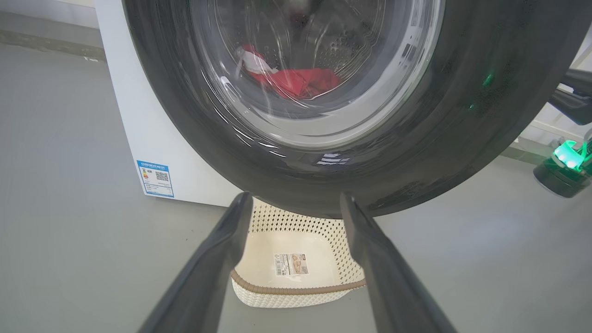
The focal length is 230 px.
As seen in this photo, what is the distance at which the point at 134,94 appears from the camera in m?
0.40

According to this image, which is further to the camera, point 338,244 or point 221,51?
point 338,244

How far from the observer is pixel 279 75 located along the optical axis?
0.46 metres

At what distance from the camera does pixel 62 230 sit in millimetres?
486

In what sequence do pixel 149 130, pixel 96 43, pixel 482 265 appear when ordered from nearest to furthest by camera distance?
pixel 149 130
pixel 482 265
pixel 96 43

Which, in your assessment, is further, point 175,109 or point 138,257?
point 138,257

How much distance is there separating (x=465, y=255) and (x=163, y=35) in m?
0.97

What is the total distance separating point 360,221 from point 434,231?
2.753 ft

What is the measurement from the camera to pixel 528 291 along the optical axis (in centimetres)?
68.1

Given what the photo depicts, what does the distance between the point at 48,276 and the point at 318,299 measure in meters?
0.54

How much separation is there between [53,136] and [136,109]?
1.744 feet

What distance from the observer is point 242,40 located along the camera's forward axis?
414mm

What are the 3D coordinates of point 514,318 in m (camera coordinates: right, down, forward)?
(0.611, 0.390, 0.598)

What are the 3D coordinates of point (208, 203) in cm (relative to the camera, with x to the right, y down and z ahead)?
(-23.4, 6.4, 59.9)

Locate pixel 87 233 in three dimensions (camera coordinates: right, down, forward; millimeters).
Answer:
(-478, 123, 498)

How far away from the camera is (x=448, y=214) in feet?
2.84

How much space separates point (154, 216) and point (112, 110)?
1.831 ft

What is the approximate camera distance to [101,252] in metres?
0.48

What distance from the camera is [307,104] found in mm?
456

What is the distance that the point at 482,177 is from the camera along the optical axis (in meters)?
1.15

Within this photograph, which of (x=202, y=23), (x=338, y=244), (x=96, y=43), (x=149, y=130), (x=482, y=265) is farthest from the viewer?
(x=96, y=43)

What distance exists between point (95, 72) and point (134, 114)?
0.94 m

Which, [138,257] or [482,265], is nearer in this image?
[138,257]
